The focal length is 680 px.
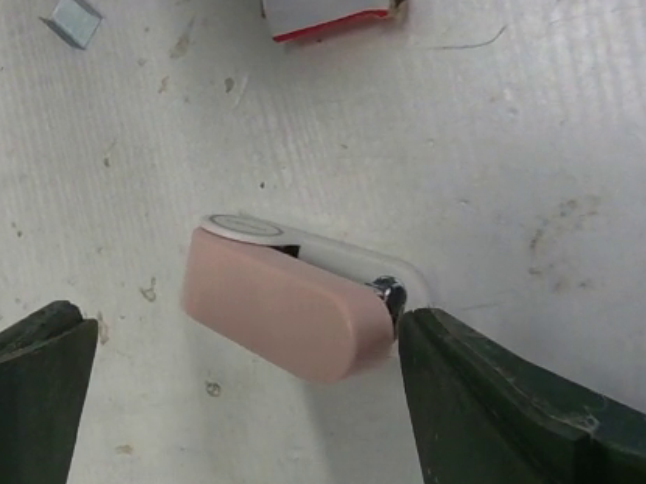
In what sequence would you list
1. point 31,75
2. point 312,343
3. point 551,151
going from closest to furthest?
point 312,343 → point 551,151 → point 31,75

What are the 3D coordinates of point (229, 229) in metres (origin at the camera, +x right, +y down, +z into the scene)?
(-0.026, -0.003, 0.182)

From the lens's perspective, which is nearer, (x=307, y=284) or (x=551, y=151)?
(x=307, y=284)

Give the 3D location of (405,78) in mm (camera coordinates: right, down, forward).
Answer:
(22, -44, 184)

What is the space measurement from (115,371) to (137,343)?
0.014 meters

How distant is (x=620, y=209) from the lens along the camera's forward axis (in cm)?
17.1

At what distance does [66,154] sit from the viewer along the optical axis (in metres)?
0.221

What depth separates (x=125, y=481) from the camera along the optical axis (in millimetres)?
227

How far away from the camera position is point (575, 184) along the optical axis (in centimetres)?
17.4

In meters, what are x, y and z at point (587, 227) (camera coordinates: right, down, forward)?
(0.065, -0.004, 0.174)

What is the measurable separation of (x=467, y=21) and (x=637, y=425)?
12.1 cm

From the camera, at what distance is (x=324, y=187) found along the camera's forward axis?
0.194 m

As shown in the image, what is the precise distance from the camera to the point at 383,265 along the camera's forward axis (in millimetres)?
191

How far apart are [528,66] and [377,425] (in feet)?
0.346

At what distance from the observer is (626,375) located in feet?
0.574

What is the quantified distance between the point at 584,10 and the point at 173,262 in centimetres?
13.4

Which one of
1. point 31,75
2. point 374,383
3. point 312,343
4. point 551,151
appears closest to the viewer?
point 312,343

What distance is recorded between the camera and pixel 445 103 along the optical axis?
0.595 feet

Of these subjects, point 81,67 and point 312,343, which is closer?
point 312,343

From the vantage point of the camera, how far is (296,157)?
196 mm

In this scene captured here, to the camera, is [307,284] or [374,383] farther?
[374,383]

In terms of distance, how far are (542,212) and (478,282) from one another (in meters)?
0.024

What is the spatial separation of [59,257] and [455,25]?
5.79 inches
